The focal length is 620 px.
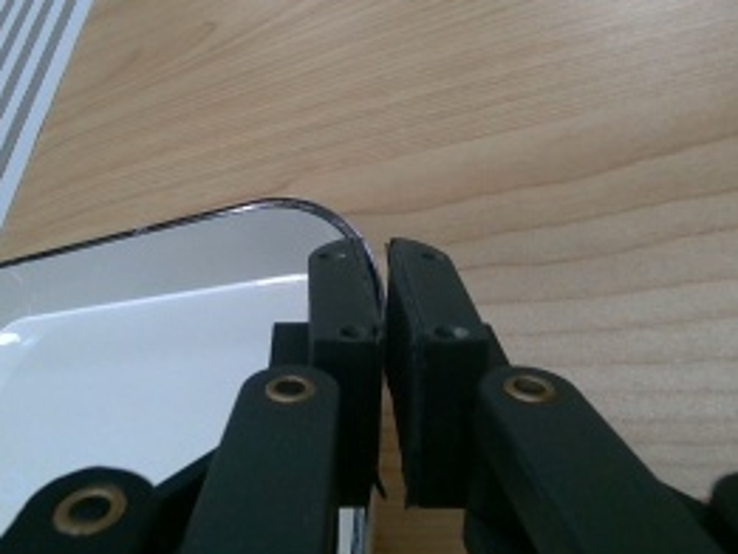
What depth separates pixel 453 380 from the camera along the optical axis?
0.077 metres

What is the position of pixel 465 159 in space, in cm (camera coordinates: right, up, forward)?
(2.5, 3.1, 16.3)

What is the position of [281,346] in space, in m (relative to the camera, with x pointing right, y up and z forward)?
(-0.012, -0.010, 0.087)

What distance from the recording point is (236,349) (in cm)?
15.5

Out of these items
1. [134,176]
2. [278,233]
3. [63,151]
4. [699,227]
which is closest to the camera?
[699,227]

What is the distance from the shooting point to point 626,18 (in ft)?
0.535

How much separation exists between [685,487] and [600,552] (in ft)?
0.240

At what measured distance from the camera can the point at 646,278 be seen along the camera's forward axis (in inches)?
5.15

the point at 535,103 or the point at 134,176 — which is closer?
the point at 535,103

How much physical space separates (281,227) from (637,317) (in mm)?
82

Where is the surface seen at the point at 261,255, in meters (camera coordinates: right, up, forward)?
(-0.028, 0.006, 0.160)

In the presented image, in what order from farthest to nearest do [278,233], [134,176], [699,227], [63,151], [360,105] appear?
1. [63,151]
2. [134,176]
3. [360,105]
4. [278,233]
5. [699,227]

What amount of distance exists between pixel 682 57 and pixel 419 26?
0.256ft

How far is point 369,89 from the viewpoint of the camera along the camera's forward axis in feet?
0.626

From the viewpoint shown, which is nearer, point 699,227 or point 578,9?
point 699,227

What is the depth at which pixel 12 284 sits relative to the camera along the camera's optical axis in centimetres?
18.1

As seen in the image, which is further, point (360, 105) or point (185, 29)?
point (185, 29)

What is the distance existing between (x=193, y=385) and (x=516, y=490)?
0.107m

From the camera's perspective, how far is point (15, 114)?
11.32 inches

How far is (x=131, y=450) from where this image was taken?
0.149 metres

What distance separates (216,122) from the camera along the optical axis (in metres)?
0.215

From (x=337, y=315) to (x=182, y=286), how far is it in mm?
98
